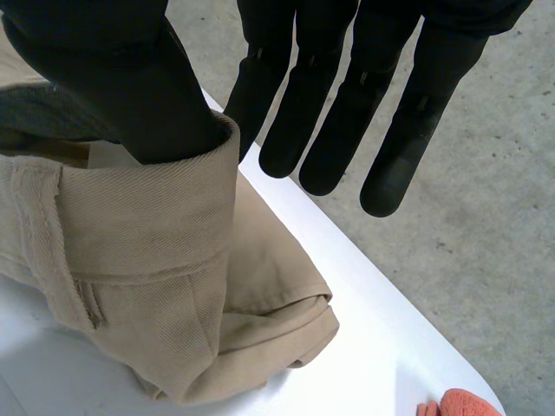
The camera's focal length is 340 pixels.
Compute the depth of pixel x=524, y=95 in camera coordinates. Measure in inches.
~19.8 inches

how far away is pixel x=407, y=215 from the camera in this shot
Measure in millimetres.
~591 millimetres

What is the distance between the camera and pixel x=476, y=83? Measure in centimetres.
~52.6 centimetres

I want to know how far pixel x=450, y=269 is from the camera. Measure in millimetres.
~574 millimetres

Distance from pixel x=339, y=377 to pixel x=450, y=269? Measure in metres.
~0.353 metres

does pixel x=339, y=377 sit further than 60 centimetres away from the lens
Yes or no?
no

